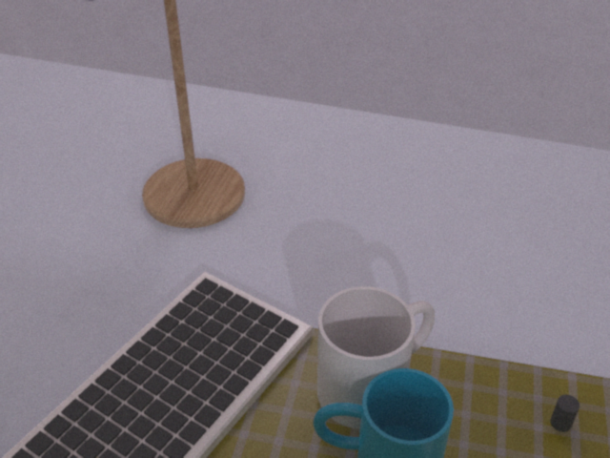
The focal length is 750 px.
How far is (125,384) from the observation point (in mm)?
641

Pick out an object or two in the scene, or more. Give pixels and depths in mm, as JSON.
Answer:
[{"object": "keyboard", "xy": [174, 381], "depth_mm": 643}, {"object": "mug", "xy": [397, 415], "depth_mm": 616}]

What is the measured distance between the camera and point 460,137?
3.097ft

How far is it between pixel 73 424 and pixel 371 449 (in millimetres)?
246

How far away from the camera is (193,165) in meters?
0.822

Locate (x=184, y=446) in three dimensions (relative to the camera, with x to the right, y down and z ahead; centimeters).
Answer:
(-9.6, 17.3, 59.6)

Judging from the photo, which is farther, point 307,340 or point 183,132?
point 183,132

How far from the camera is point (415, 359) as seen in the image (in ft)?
2.237

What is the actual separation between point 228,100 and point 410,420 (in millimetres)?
547

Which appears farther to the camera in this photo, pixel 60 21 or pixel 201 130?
pixel 60 21

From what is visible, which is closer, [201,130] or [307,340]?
[307,340]

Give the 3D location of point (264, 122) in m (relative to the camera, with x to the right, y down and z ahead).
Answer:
(-0.052, -0.138, 0.970)

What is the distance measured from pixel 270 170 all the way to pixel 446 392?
1.349 ft

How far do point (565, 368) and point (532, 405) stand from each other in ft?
0.181

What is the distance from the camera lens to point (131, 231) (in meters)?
0.813

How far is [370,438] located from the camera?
0.551 meters

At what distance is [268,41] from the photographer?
3.067 meters

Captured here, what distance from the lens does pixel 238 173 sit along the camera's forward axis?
870mm
